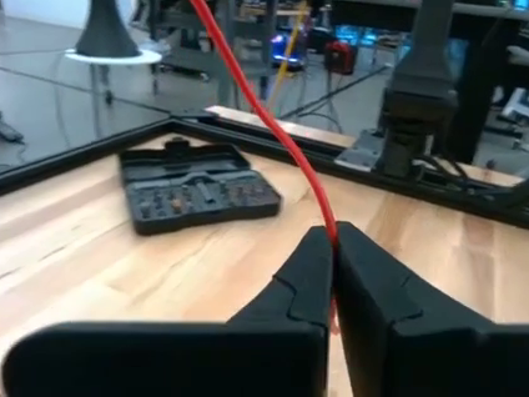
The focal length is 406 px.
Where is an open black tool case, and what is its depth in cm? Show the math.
Location: (198, 188)
Edges: (125, 192), (259, 172)
Size in pixels = √((259 - 125)² + (192 - 172)²) = 135 px
Physical size ≈ 15.4 cm
Depth = focal length × physical size / size in pixels = 406 × 15.4 / 135 = 46.3 cm
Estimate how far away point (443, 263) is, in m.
0.403
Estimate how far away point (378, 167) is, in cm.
55.2
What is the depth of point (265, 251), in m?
0.392
